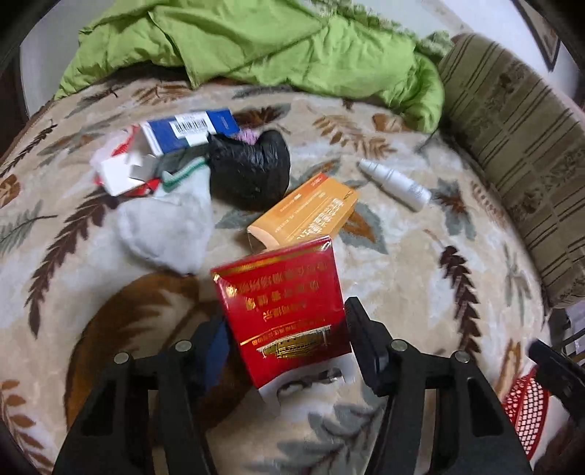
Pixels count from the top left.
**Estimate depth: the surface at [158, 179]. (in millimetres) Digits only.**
166

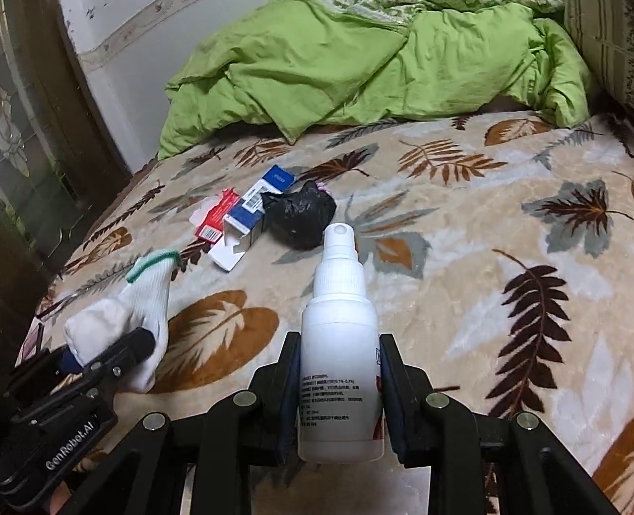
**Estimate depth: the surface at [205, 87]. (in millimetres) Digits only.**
605

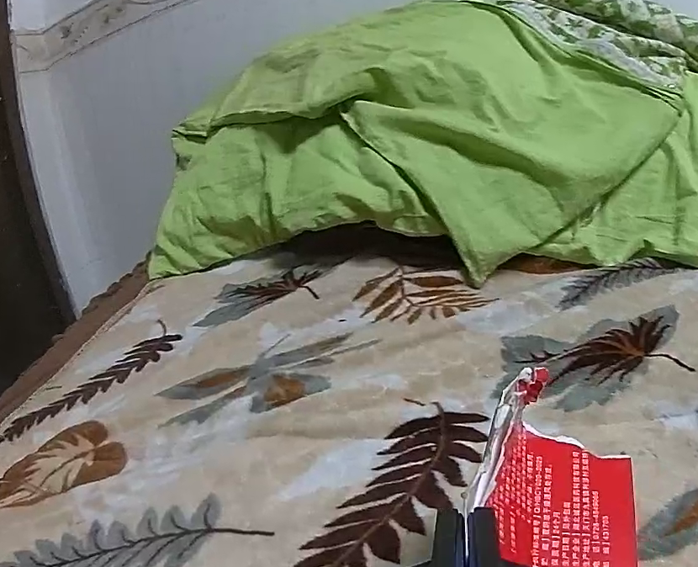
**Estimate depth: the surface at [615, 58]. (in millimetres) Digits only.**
521

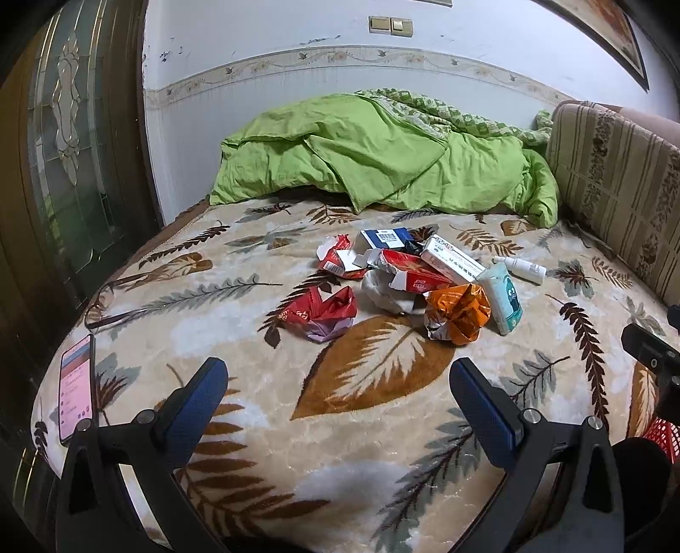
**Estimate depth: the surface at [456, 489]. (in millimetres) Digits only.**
124

